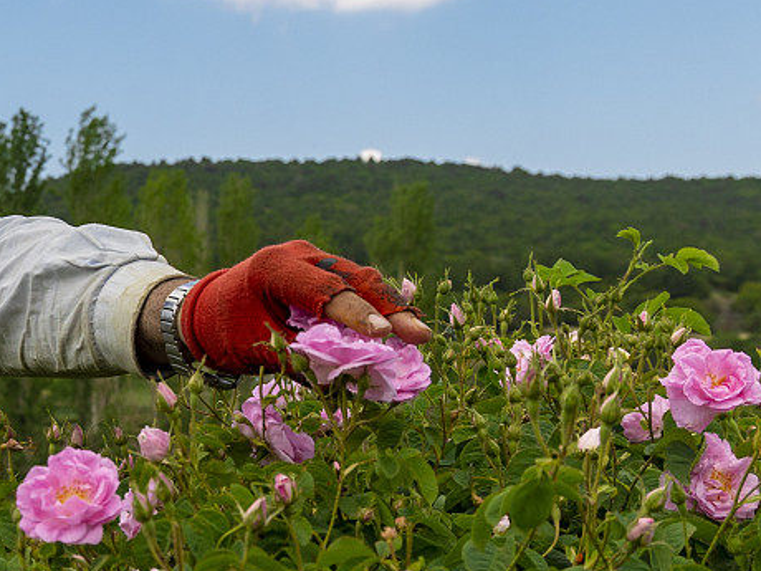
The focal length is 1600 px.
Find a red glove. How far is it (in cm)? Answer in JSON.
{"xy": [268, 300], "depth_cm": 100.4}
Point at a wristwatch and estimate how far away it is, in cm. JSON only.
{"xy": [179, 348], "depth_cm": 107.5}
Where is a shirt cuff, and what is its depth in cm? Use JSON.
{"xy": [124, 311], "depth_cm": 111.7}
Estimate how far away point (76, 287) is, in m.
1.157
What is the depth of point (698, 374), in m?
0.879
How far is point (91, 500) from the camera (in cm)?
80.8
